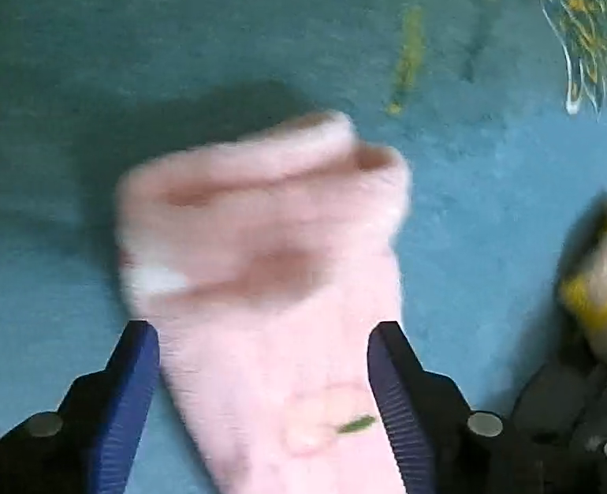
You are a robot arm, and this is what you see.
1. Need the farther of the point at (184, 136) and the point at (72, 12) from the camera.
the point at (184, 136)
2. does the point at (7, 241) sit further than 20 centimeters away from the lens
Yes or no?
no
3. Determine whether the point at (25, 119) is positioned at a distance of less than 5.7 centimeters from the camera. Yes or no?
no
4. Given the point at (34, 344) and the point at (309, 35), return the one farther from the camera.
the point at (309, 35)
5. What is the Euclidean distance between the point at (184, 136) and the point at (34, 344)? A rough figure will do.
about 9 centimeters
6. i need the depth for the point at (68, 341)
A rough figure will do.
about 15 centimeters
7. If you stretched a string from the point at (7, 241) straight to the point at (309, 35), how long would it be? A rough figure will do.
about 13 centimeters
